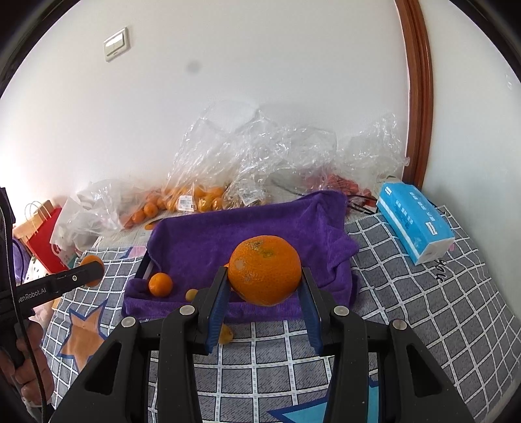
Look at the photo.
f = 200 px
Which way should the blue tissue pack seen at (x=415, y=225) slide to get closer to the centre of the photo, right or left? left
Towing the bigger orange seen at (x=264, y=270) and the blue tissue pack seen at (x=415, y=225) away from the lens together, is the bigger orange seen at (x=264, y=270) the trailing one? yes
Suppose the bigger orange seen at (x=264, y=270) were placed in the blue tissue pack seen at (x=415, y=225)'s spot. Would it appear larger in the camera image than it does now? no
Which of the bigger orange seen at (x=264, y=270) or the blue tissue pack seen at (x=415, y=225) does not have the other one to its right, from the camera's view? the blue tissue pack
